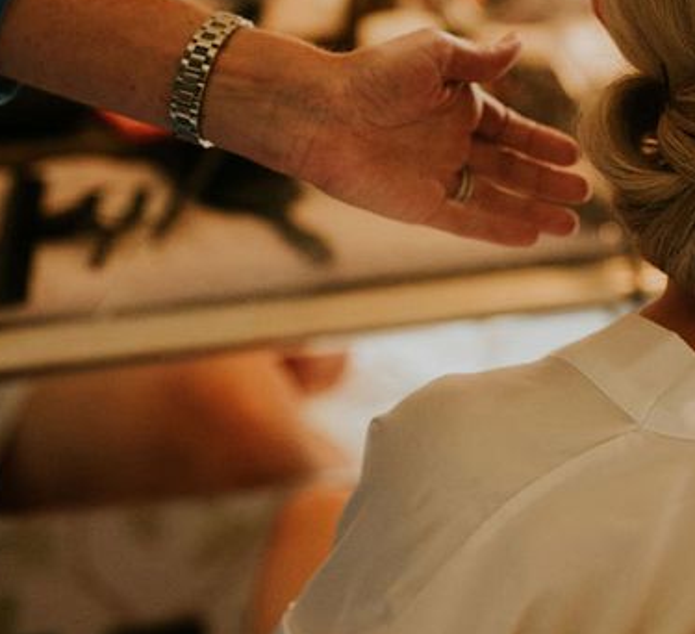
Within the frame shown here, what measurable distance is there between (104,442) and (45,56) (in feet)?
2.69

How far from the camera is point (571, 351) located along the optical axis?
2.87 ft

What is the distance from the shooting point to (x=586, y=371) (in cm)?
86

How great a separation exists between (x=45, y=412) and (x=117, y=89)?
0.85 meters

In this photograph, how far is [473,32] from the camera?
1900 millimetres

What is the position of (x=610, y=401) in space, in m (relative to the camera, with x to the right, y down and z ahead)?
(0.13, 0.04, 0.85)

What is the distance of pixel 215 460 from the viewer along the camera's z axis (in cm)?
190

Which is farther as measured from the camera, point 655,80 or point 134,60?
point 134,60

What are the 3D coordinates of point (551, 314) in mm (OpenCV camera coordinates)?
(180, -2, 1548)

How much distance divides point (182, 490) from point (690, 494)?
1085mm

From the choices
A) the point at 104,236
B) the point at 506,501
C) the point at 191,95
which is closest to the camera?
the point at 506,501

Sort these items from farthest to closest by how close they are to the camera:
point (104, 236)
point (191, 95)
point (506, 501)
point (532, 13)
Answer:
1. point (532, 13)
2. point (104, 236)
3. point (191, 95)
4. point (506, 501)

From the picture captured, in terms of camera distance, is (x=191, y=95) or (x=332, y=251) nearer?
(x=191, y=95)

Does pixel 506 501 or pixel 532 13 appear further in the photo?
pixel 532 13

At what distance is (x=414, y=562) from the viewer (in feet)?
2.77

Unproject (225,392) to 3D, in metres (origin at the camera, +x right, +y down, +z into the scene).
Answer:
(-0.14, 0.08, 1.99)

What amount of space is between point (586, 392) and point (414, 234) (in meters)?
0.76

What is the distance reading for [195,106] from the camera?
3.70ft

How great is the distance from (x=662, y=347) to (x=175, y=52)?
0.42 meters

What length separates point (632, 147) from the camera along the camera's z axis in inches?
36.3

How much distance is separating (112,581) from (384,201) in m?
0.79

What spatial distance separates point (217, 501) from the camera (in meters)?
1.84

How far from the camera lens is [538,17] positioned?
1912mm
